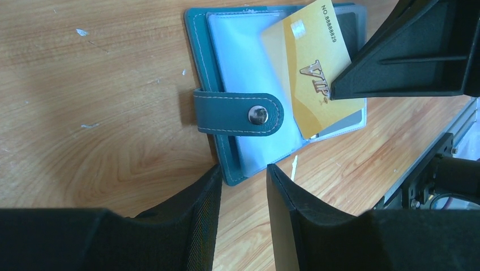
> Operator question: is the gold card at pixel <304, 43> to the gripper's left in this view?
Nope
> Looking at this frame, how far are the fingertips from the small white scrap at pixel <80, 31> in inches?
Estimated at 4.1 inches.
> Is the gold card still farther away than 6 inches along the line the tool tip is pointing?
Nope
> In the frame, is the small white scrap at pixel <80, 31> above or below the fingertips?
In the frame, the small white scrap at pixel <80, 31> is above the fingertips.
